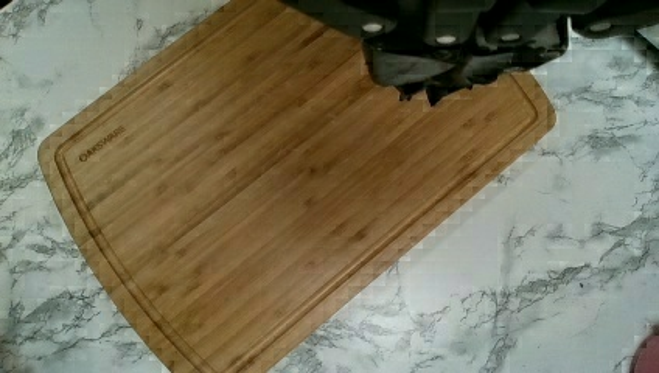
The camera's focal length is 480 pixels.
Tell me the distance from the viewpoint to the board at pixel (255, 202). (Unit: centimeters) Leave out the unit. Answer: 42.7
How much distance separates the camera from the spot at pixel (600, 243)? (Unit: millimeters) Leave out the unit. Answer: 426
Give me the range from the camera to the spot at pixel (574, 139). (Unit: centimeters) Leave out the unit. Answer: 44.7
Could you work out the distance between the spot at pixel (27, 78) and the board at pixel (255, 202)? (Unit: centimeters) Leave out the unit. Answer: 26.8
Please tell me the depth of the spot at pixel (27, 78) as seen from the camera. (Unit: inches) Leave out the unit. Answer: 18.7
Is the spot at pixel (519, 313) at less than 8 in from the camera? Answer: nope
